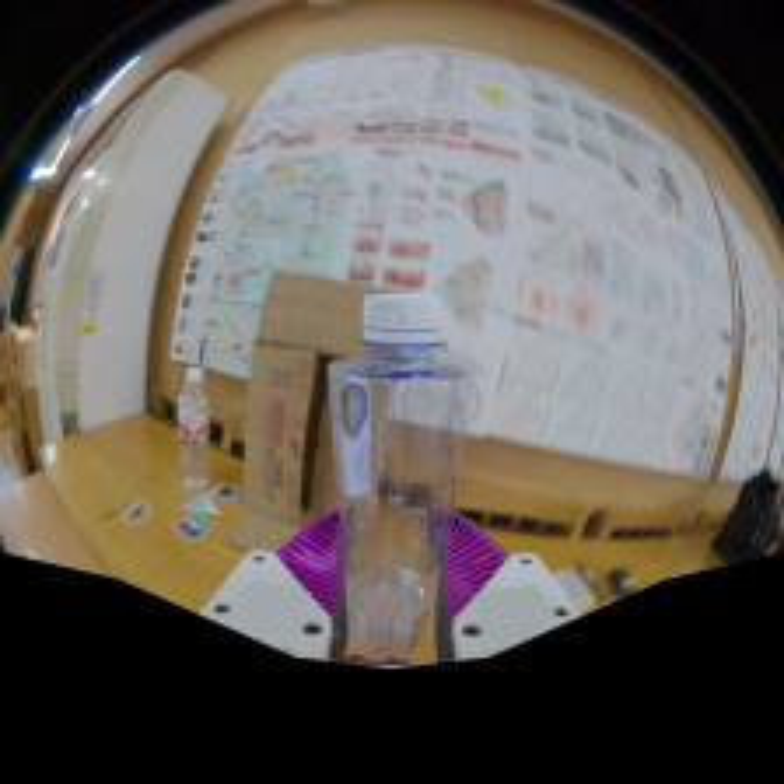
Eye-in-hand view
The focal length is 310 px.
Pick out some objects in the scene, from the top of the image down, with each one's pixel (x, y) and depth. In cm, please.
1. small sticker card: [222, 491], 50.0 cm
2. small sticker card: [204, 505], 44.1 cm
3. small sticker card: [190, 530], 36.7 cm

